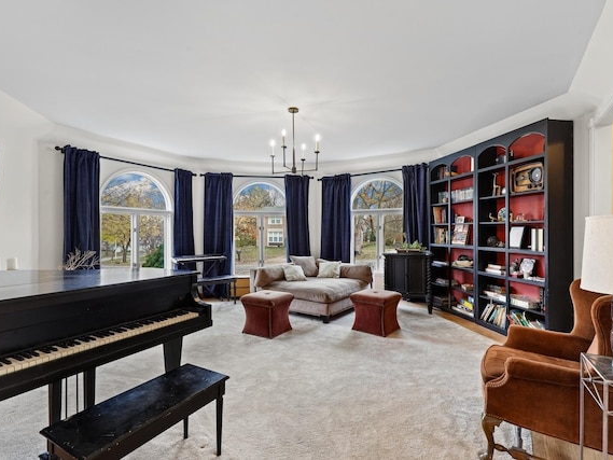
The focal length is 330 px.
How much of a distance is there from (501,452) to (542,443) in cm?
31

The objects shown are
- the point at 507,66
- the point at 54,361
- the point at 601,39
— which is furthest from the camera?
the point at 507,66

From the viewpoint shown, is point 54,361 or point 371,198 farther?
point 371,198

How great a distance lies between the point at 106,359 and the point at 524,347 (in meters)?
2.59

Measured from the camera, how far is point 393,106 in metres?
3.62

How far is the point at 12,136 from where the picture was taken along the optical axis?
3528 millimetres

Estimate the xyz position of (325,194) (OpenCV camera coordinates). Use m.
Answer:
(0.38, -0.71, 6.53)

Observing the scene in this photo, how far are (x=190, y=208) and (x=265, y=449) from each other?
484 centimetres

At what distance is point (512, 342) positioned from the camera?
7.61 ft

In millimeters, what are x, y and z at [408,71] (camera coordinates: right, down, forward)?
(869, -1350, 2813)

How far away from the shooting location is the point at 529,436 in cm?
206

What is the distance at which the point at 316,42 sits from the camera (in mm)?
2348

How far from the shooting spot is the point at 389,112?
383 cm

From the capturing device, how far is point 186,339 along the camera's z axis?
3.81 meters

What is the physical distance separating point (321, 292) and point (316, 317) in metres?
0.47

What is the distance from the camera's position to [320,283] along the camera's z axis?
5019 mm

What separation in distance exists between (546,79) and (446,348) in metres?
2.75

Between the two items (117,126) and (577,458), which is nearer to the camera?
(577,458)

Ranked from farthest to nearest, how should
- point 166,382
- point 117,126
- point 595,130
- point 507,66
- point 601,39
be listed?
point 117,126, point 595,130, point 507,66, point 601,39, point 166,382

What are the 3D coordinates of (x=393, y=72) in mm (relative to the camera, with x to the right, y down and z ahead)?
(745, -1350, 2829)

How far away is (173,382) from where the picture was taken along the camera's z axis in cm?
181

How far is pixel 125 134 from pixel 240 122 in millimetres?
1756
